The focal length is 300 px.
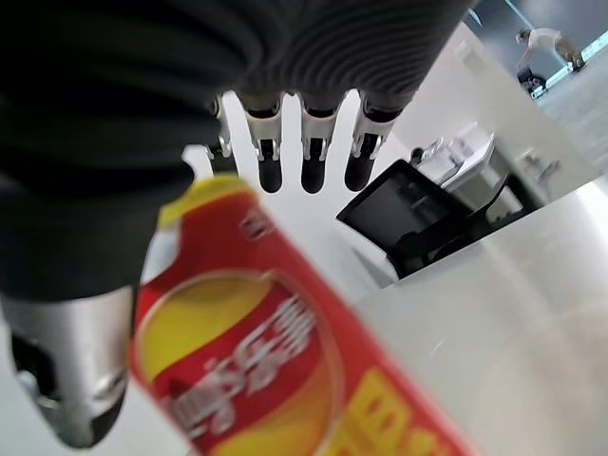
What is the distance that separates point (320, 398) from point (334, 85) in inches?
4.54

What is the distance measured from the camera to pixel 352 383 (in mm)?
126

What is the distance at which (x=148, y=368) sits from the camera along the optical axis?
0.422ft

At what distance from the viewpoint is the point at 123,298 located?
65 millimetres

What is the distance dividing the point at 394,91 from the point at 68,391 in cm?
11.6

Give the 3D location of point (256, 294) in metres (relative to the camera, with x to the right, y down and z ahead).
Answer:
(-0.015, 0.024, 0.136)

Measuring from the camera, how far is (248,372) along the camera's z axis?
12.7 centimetres

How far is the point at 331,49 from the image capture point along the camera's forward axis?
67mm

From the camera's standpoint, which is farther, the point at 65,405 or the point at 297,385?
the point at 297,385

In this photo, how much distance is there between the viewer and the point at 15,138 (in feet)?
0.15

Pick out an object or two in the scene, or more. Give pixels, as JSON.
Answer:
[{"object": "can", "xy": [276, 361]}]

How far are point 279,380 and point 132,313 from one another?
0.08 meters

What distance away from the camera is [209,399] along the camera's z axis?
0.12m

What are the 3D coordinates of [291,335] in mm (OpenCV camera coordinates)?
(1, 41, 131)

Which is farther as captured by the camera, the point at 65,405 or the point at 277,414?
the point at 277,414

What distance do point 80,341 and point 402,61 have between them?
0.10m

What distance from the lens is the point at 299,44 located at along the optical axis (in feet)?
0.21
